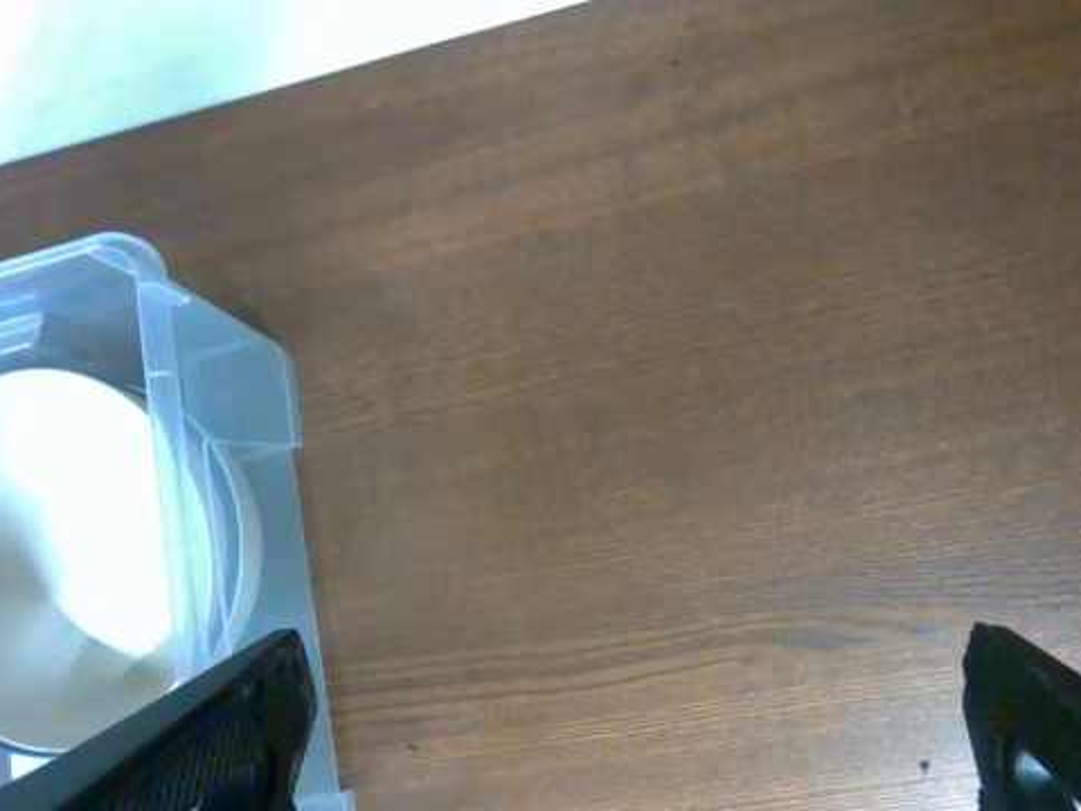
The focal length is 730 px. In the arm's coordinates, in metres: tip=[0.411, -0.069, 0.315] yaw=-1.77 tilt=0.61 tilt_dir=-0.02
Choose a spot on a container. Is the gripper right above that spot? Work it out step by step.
Container: at (75, 307)
Going straight down, the gripper lands at: (696, 563)
Gap right in the picture ≈ -0.320 m
Gap up in the picture ≈ 0.131 m
Picture right, in the arm's axes = (cos(yaw), sin(yaw)) = (cos(-1.77), sin(-1.77)) = (-0.198, -0.980)
Picture up, in the arm's axes = (-sin(yaw), cos(yaw)) = (0.980, -0.198)
Move = gap right × picture right + gap up × picture up = -0.320 × (-0.198, -0.980) + 0.131 × (0.980, -0.198) = (0.192, 0.288) m
Target = tip + move = (0.411, -0.069) + (0.192, 0.288) = (0.603, 0.219) m
Distance to move = √(0.192² + 0.288²) = 0.346 m
Lined up (within 0.02 m)? 0.346 ≥ 0.02, so no
